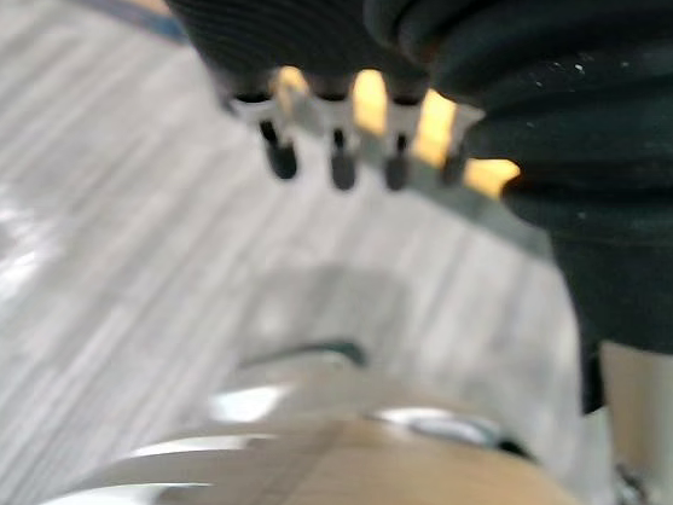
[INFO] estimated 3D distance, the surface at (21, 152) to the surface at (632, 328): 77.3cm.
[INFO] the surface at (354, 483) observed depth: 13.8cm.
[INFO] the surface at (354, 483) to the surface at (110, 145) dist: 65.1cm.
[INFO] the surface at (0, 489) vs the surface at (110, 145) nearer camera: The surface at (0, 489).
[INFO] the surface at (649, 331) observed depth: 7.5cm.
